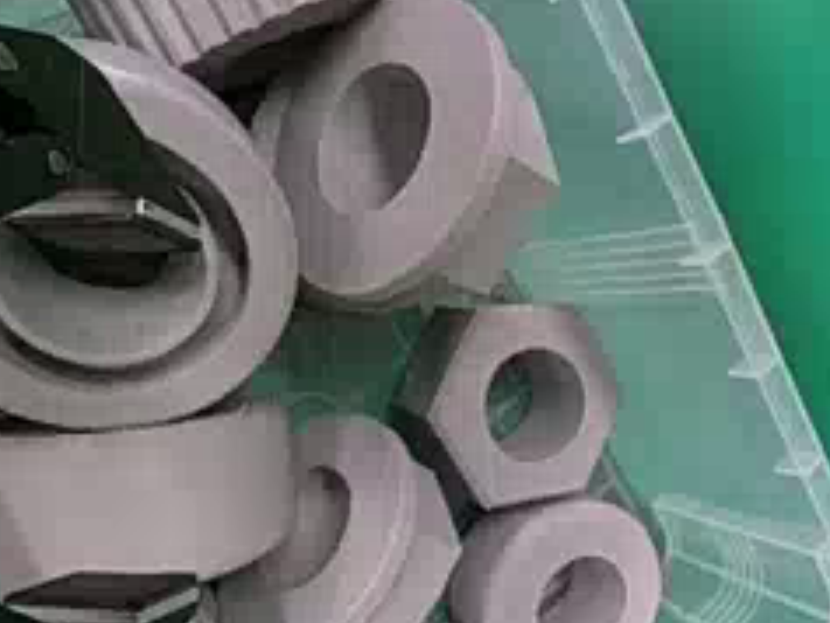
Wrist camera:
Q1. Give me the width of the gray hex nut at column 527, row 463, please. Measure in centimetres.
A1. 9.7

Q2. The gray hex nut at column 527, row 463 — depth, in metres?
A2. 0.333

